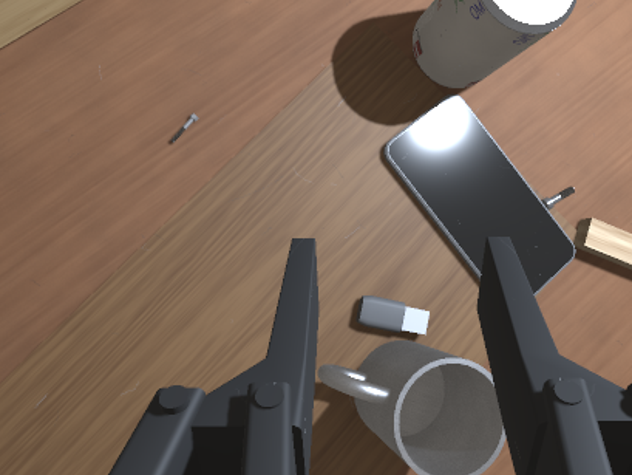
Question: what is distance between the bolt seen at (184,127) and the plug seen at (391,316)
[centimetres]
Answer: 18.9 centimetres.

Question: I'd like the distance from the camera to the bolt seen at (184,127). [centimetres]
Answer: 43.5 centimetres.

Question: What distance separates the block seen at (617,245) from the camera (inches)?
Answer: 18.4 inches.

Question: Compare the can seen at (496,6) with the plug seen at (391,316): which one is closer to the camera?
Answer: The can.

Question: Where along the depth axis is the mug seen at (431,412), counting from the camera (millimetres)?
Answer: 450 millimetres.

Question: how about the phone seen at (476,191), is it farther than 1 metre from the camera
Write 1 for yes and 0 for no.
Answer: 0

